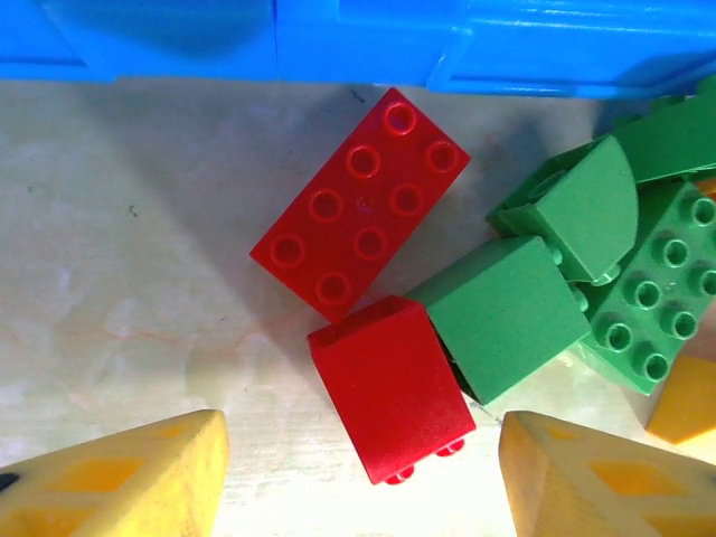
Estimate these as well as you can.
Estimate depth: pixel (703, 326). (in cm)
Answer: 16.4 cm
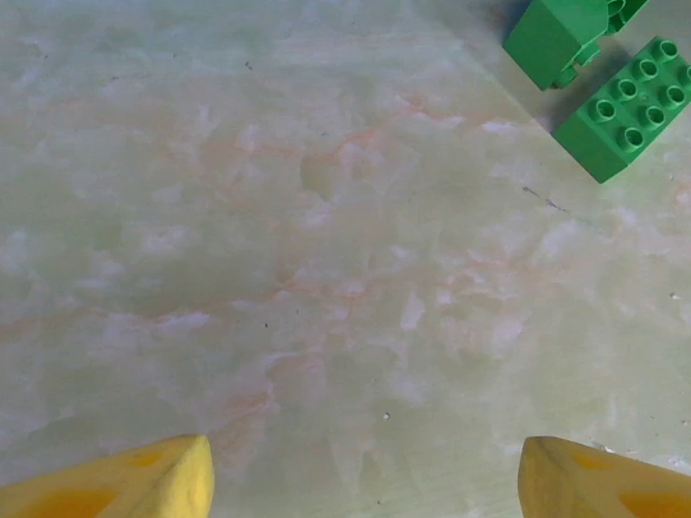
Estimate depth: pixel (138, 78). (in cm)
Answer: 20.1 cm
